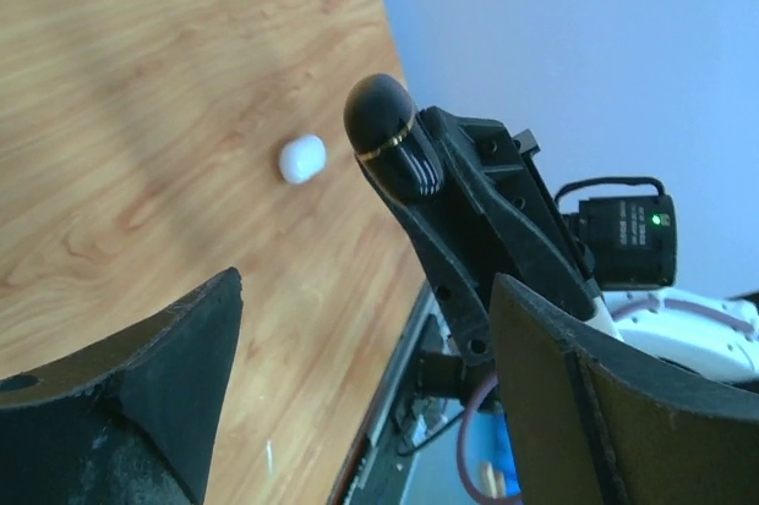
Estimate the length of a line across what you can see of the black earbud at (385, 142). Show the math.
True span ≈ 2.4 cm
Endpoints: (356, 156), (421, 127)
Span in the image = √((421 - 356)² + (156 - 127)²) = 71 px
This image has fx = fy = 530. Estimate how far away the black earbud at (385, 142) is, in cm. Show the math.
Distance = focal length · true span / span in the image = 530 · 2.4 / 71 = 17.9 cm
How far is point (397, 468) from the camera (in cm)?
68.3
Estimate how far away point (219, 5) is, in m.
0.455
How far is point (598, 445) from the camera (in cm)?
7.8
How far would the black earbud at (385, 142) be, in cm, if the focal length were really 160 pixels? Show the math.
Distance = focal length · true span / span in the image = 160 · 2.4 / 71 = 5.4 cm
